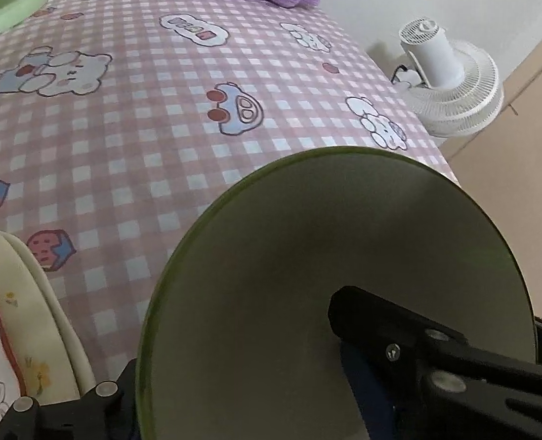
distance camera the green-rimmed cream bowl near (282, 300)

0.109 m or so.

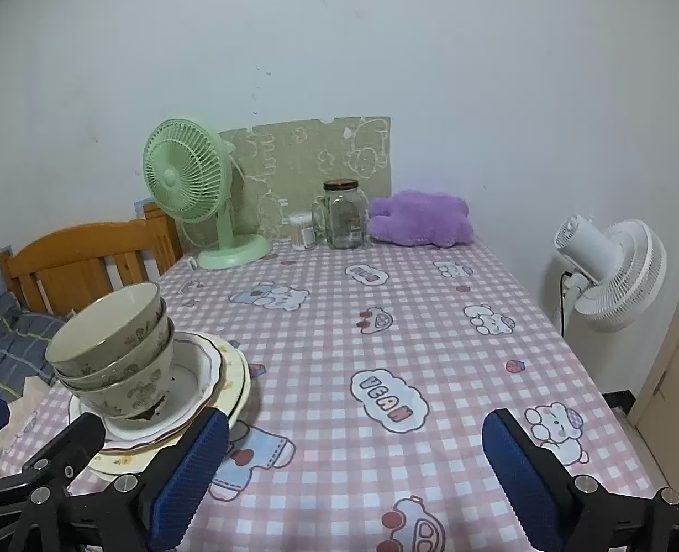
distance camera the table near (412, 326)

0.425 m or so.

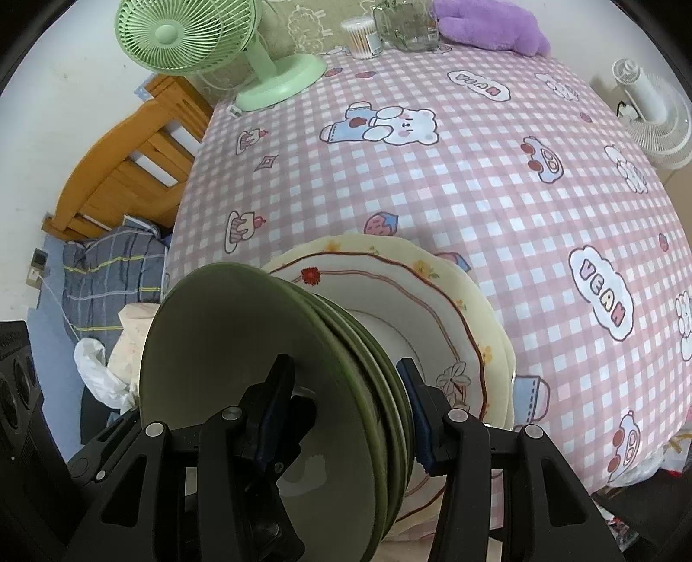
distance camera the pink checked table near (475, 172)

0.206 m or so.

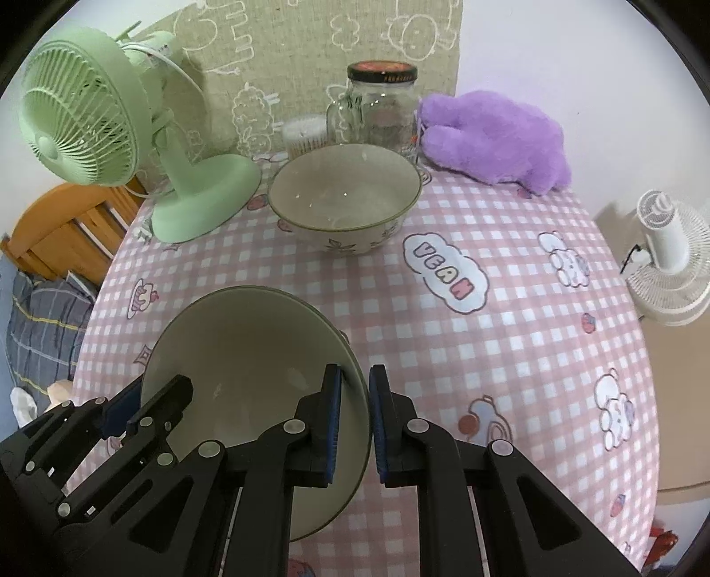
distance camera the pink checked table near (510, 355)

0.194 m or so.

